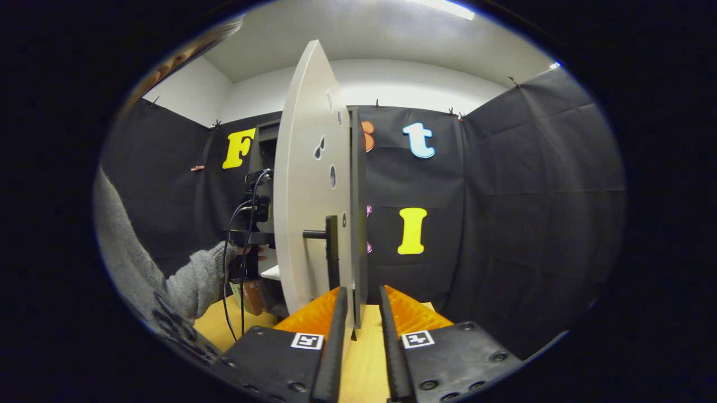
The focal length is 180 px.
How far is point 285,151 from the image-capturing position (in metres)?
0.13

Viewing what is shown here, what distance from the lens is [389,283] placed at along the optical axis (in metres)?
0.89

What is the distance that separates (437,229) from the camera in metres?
0.89

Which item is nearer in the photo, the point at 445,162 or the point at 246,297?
the point at 246,297

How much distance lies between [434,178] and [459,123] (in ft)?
1.61

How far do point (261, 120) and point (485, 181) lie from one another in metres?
1.32

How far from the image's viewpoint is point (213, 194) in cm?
82.1

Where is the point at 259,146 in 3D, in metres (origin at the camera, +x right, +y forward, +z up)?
(-0.308, 0.462, 0.204)

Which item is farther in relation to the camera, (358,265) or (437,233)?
(437,233)

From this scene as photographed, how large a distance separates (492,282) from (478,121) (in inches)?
38.47

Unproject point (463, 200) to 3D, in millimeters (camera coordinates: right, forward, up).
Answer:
(579, 889, 32)

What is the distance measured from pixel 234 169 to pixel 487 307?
161.4 cm

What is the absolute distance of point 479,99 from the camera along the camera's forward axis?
951mm

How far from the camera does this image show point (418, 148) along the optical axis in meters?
0.90

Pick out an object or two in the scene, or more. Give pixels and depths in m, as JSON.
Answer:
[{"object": "door", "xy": [306, 190], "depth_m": 0.171}]

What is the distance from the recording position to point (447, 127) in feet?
3.02

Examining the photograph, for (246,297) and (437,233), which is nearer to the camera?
(246,297)

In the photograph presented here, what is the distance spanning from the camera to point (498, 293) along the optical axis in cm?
55.7
